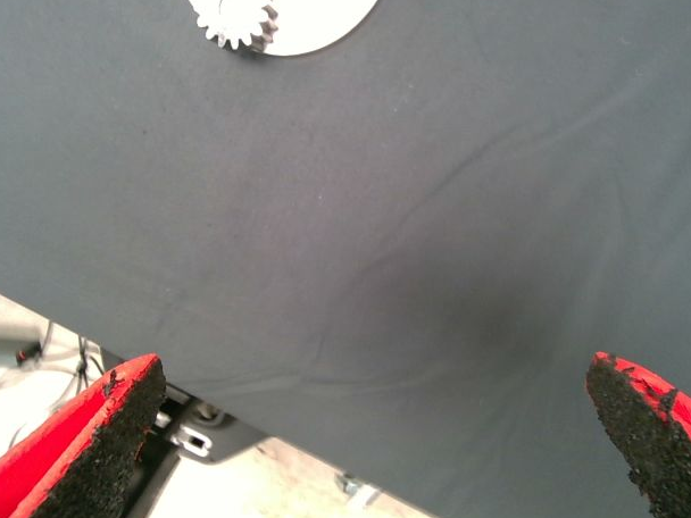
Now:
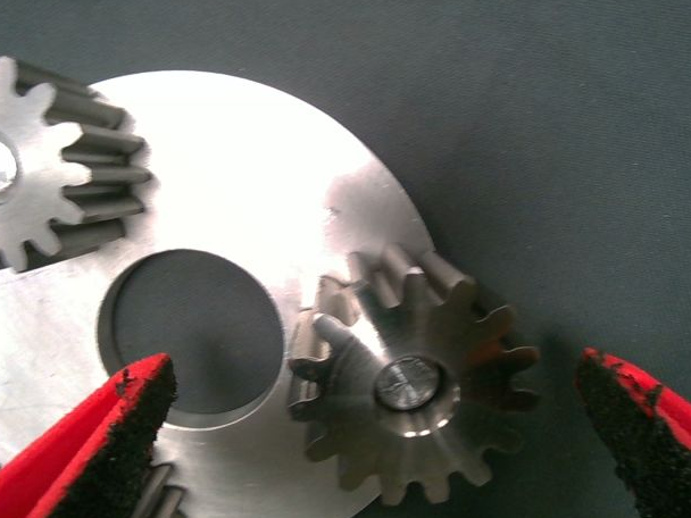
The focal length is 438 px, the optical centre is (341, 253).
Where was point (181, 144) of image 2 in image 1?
out of view
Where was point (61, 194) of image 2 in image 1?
out of view
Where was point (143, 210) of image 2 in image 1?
out of view
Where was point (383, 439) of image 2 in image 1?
out of view
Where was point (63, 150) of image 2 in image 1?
out of view
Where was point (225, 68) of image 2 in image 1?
out of view
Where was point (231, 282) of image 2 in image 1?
out of view
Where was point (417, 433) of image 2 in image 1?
out of view
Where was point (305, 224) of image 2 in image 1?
out of view
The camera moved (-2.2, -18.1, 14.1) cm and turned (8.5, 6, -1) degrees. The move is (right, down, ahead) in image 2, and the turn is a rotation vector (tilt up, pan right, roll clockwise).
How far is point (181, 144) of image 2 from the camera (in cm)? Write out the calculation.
Same point in image 1: out of view, so can't triangulate
Estimated depth ≈ 10.9 cm
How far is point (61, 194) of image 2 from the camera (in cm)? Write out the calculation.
Same point in image 1: out of view, so can't triangulate
Estimated depth ≈ 8.6 cm
